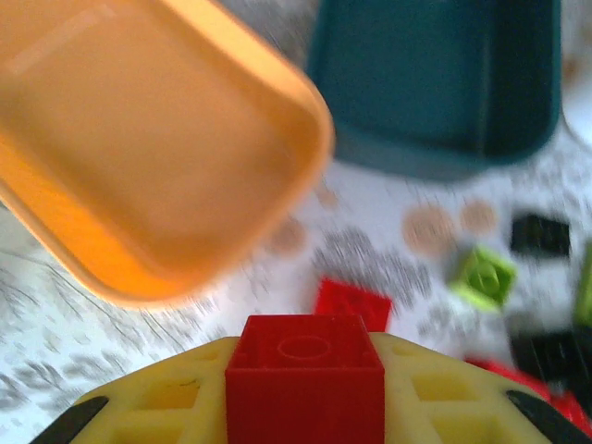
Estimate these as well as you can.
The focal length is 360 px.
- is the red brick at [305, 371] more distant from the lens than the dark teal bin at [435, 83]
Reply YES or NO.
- NO
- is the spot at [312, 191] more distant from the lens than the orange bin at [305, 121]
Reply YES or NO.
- YES
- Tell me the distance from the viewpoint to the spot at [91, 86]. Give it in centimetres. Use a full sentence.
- The camera is separated from the spot at [91, 86] by 26.9 cm.
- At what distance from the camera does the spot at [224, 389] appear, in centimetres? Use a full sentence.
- The spot at [224, 389] has a depth from the camera of 6.8 cm.
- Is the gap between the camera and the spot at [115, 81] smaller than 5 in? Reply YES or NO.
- NO
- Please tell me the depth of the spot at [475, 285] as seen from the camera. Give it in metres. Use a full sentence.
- The distance from the camera to the spot at [475, 285] is 0.237 m.
